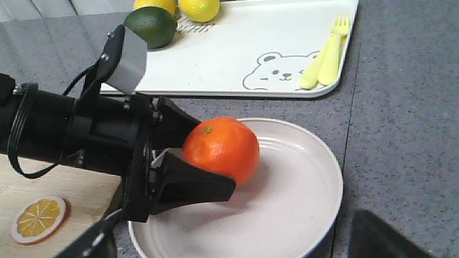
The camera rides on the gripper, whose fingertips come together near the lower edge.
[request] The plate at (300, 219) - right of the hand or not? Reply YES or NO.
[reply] YES
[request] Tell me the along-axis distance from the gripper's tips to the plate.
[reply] 21.8 cm
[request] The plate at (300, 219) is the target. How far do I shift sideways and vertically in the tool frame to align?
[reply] right by 5.7 cm / down by 12.9 cm
